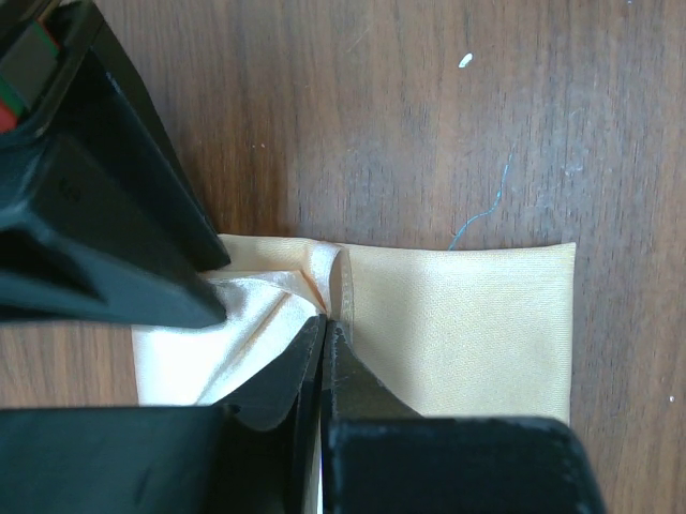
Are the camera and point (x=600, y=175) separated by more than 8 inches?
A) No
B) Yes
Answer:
A)
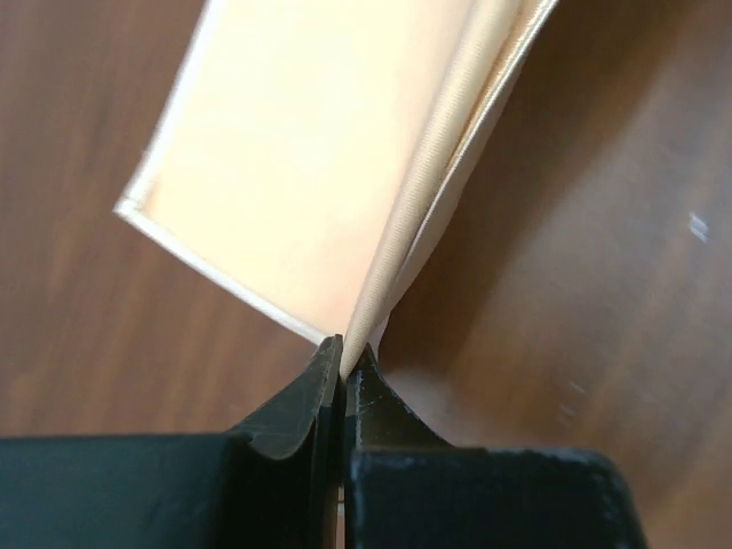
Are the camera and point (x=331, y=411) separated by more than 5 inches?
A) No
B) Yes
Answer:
A)
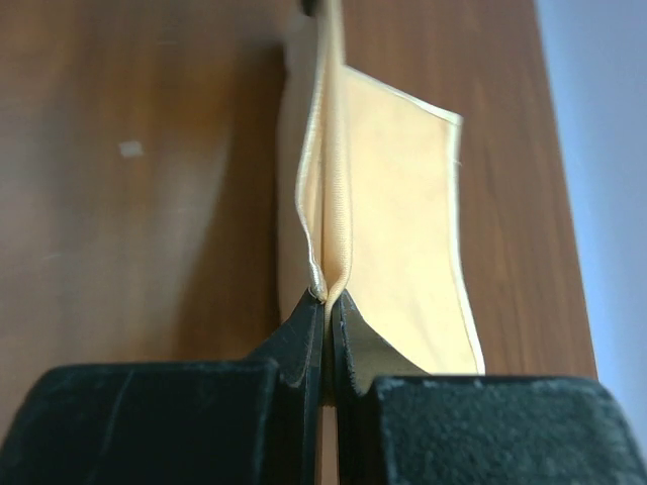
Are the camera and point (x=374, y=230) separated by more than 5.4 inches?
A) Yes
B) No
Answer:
A)
